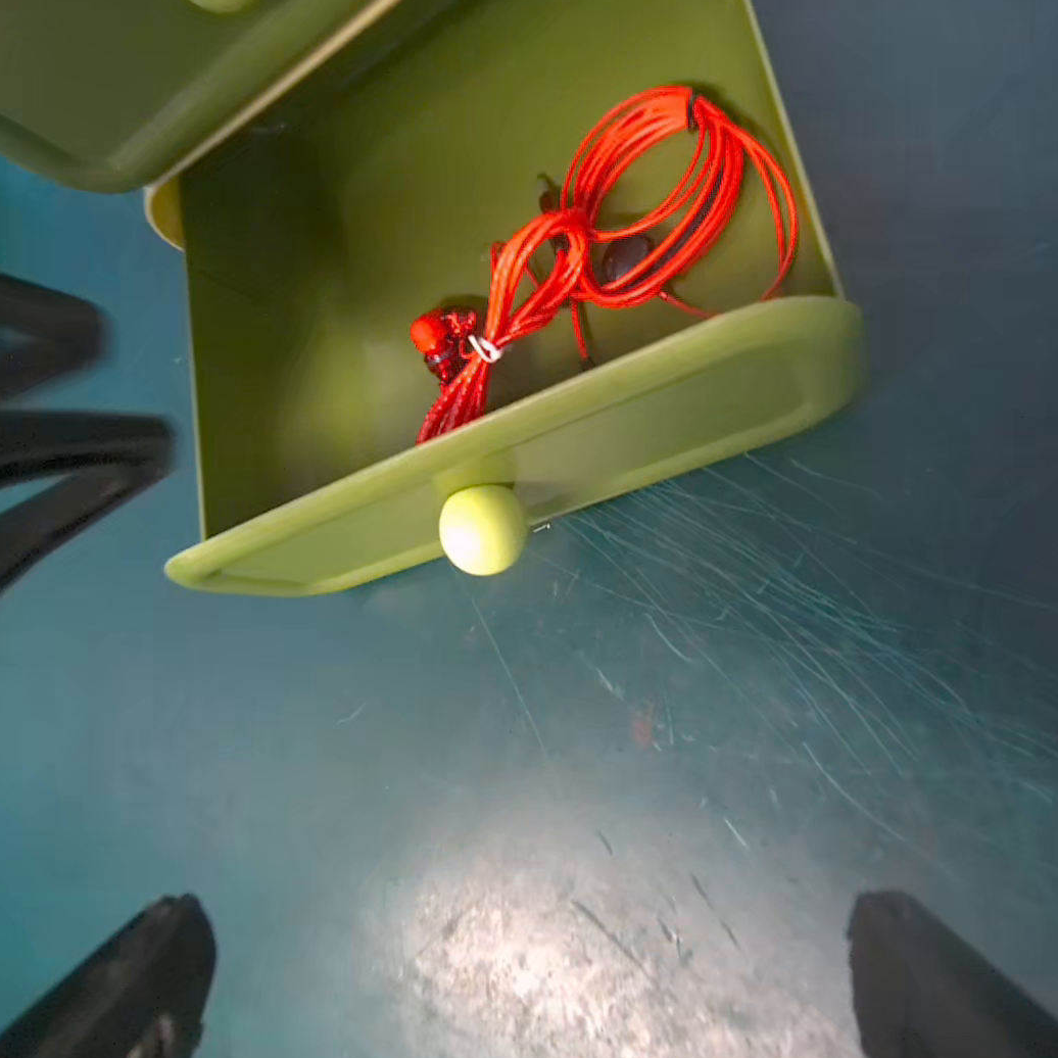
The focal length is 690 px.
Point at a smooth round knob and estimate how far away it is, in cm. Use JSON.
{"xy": [482, 524], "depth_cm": 17.6}
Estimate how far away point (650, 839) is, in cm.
19.1
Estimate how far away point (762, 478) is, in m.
0.189
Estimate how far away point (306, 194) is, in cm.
28.1
